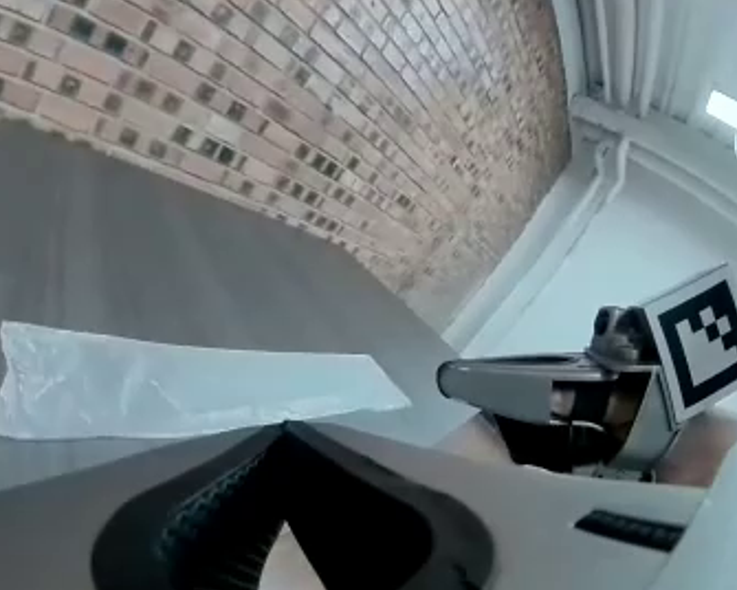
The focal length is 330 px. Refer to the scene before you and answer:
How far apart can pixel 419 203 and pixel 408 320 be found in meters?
0.736

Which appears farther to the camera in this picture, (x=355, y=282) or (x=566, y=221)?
(x=566, y=221)

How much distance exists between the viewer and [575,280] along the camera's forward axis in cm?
267.5

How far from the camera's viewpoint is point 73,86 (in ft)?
1.362

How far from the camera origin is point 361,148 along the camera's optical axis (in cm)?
107.4

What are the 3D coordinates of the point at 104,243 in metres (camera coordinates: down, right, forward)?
(-0.060, -0.339, 0.340)

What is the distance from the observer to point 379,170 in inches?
47.57

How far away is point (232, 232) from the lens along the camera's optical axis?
2.223ft

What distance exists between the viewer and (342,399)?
1.463ft

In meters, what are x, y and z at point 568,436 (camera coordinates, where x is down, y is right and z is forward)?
(0.093, 0.133, 0.207)

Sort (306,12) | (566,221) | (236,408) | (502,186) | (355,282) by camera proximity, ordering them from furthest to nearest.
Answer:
(566,221) > (502,186) > (355,282) > (306,12) > (236,408)

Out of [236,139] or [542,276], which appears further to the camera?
[542,276]

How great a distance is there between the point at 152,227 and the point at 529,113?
6.784 feet

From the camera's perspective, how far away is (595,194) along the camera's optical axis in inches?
102.85

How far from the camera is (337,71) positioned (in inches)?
32.28

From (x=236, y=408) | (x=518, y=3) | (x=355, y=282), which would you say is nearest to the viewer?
(x=236, y=408)

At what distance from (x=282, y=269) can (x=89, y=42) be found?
63.5 cm

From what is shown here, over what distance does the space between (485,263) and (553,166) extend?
98.7cm

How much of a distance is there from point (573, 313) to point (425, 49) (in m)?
2.429

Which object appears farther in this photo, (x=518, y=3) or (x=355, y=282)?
(x=518, y=3)

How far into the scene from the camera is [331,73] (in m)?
0.811

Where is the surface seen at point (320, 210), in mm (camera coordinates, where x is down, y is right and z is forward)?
(-298, -165, 1134)

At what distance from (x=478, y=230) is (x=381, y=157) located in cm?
126.2
